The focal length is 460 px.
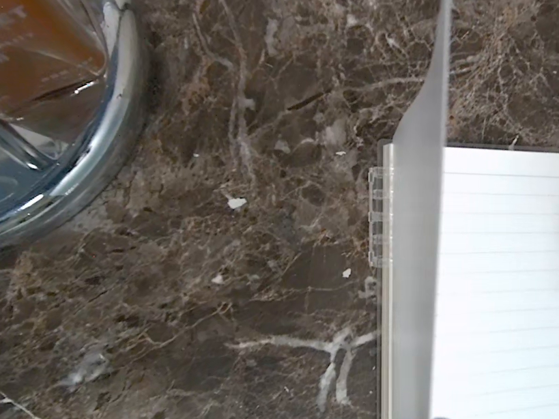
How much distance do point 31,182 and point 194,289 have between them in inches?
2.64

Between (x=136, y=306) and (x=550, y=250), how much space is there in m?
0.192

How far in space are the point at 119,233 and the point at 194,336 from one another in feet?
0.163

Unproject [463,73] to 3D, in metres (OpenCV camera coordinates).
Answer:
(0.091, -0.064, 0.213)

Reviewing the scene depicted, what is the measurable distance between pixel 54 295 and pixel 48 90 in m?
0.076

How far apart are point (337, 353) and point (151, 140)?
117mm

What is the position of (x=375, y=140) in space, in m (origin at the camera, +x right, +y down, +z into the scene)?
(0.045, -0.030, 0.213)

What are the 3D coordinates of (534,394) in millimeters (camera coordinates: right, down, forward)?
(127, 89, 209)

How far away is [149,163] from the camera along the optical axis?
0.214 meters

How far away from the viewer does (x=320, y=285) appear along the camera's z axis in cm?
21.2

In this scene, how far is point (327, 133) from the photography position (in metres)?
0.213

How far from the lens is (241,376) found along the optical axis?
0.212 meters

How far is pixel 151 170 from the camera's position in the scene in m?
0.214

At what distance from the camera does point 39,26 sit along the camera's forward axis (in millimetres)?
143

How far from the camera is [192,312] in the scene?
21.3 cm

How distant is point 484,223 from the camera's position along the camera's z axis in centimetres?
21.0

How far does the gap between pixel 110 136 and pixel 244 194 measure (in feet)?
0.173

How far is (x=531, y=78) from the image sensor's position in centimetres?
21.3
